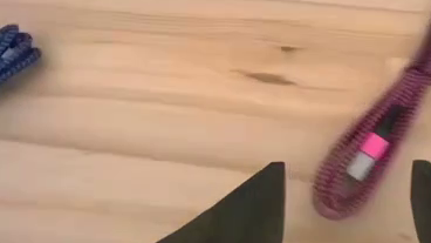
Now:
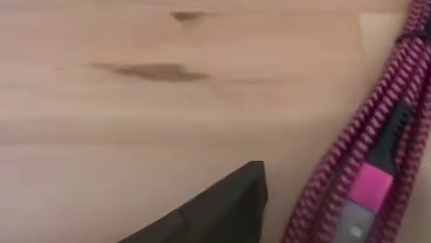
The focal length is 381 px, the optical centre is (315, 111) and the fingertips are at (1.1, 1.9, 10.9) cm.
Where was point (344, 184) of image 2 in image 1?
[356, 145]
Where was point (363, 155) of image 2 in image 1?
[372, 129]
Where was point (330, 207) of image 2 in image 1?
[347, 155]
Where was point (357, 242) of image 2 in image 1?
[362, 173]
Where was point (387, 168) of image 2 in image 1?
[385, 137]
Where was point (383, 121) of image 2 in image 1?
[386, 111]
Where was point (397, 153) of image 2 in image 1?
[392, 131]
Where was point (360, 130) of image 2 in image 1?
[371, 115]
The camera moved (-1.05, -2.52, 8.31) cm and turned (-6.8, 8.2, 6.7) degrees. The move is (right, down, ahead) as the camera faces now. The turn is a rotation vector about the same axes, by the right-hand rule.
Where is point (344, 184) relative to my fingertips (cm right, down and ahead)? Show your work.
Same point in image 1: (356, 145)
Lens distortion: small
Corrected for the turn = (356, 145) rotated by (6.8, -8.2, -6.7) degrees = (302, 98)
Parallax in y = 98 - 184 = -86 px
Pixels from centre = 98 - 111 = -13 px
Depth = (focal length * move down - pixels from centre * move ahead) / parallax = (381 * (-2.52) - (-13) * 8.31) / (-86) = (-960.12 - (-108.03)) / (-86) = -852.09 / (-86) = 9.9 cm
Right of the camera = (x - centre x) * depth / focal length = (344 - 315) * 9.9 / 381 = 0.8 cm
Down from the camera = (y - centre y) * depth / focal length = (184 - 111) * 9.9 / 381 = 1.9 cm
From the fingertips = (right, down, depth) - fingertips = (0.8, 1.9, 9.9) - (1.1, 1.9, 10.9) = (-0.3, 0.0, -1.0) cm
Between the fingers? yes
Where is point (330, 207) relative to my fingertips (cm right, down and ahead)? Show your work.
Same point in image 1: (347, 155)
Lens distortion: small
Corrected for the turn = (347, 155) rotated by (6.8, -8.2, -6.7) degrees = (295, 109)
Parallax in y = 109 - 207 = -98 px
Pixels from centre = 109 - 111 = -2 px
Depth = (focal length * move down - pixels from centre * move ahead) / parallax = (381 * (-2.52) - (-2) * 8.31) / (-98) = (-960.12 - (-16.62)) / (-98) = -943.5 / (-98) = 9.6 cm
Right of the camera = (x - centre x) * depth / focal length = (330 - 315) * 9.6 / 381 = 0.4 cm
Down from the camera = (y - centre y) * depth / focal length = (207 - 111) * 9.6 / 381 = 2.4 cm
From the fingertips = (right, down, depth) - fingertips = (0.4, 2.4, 9.6) - (1.1, 1.9, 10.9) = (-0.7, 0.5, -1.3) cm
Between the fingers? yes
